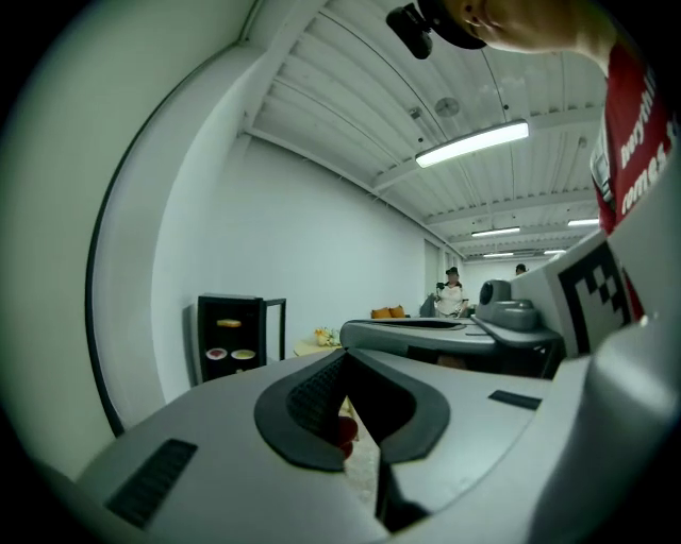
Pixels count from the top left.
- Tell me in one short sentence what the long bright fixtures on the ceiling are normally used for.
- They are used to light up the room.
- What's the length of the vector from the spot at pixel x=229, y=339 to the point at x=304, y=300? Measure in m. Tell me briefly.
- 0.95 meters
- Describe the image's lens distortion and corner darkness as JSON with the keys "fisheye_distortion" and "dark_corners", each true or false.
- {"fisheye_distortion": true, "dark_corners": true}
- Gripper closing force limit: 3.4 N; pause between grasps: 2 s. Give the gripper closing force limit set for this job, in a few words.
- 3.4 N
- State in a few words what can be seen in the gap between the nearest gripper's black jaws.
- Something red, partly hidden
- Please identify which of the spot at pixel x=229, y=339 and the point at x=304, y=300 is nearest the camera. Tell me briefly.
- The spot at pixel x=229, y=339 is nearer the lens.
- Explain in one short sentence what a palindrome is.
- A palindrome is a word or phrase that reads the same forwards and backwards.
